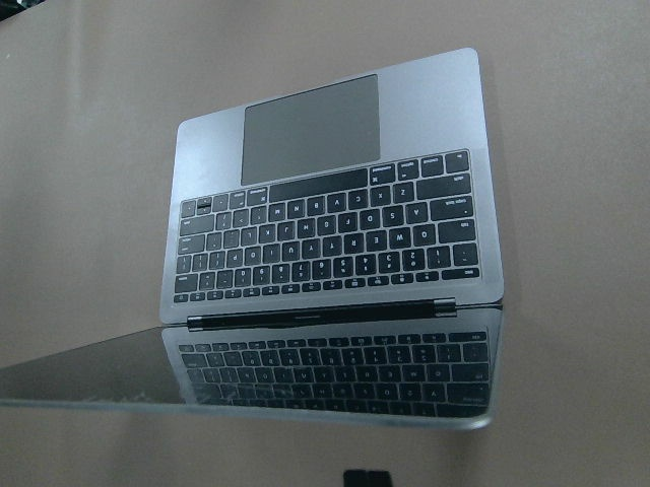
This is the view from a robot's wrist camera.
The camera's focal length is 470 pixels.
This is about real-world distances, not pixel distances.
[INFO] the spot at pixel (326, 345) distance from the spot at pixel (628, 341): 7.5 inches
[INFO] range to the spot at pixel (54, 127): 23.6 inches
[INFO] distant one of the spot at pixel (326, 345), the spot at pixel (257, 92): the spot at pixel (257, 92)
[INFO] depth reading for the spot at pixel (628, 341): 11.7 inches
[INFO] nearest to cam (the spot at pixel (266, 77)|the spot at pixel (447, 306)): the spot at pixel (447, 306)
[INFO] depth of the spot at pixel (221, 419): 15.6 inches
